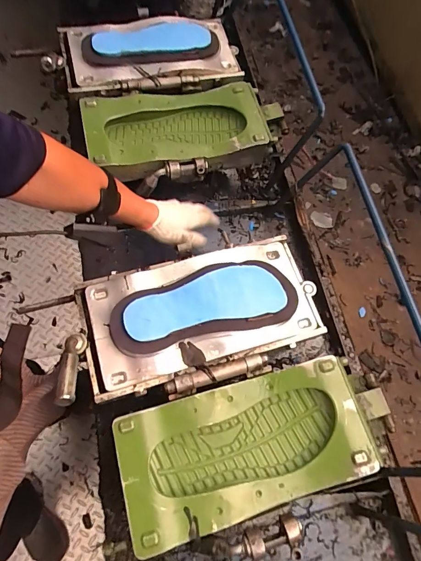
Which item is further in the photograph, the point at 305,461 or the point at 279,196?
the point at 279,196

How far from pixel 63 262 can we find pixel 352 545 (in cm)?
144.5

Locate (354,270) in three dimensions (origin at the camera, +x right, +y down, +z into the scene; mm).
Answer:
(364, -25, 920)

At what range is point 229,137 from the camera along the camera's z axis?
0.80m

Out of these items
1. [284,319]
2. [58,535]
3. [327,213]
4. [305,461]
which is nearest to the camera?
[305,461]

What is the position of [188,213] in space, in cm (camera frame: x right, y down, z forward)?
(-4.2, -12.7, 68.7)

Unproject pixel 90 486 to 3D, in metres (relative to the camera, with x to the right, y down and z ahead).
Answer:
(-0.421, 0.722, 1.270)

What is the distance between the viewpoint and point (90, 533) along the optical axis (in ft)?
4.02

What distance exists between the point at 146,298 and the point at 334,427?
35.0 cm

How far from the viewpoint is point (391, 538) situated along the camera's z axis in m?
0.65

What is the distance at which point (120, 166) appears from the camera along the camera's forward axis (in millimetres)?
715

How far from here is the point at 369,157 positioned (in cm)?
116.9

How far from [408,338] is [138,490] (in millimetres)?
687

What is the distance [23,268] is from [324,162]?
140.1cm

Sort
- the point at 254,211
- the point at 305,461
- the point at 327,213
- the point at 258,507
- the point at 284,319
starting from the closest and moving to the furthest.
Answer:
the point at 258,507
the point at 305,461
the point at 284,319
the point at 254,211
the point at 327,213

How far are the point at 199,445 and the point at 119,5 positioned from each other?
3.893 ft

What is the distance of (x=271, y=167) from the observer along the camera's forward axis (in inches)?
37.24

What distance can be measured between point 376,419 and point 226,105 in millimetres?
692

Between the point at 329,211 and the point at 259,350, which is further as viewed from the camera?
the point at 329,211

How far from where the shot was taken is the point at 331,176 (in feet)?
3.48

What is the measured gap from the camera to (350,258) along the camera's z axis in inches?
36.88

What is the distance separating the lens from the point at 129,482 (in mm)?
485

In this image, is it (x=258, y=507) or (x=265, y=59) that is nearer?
(x=258, y=507)
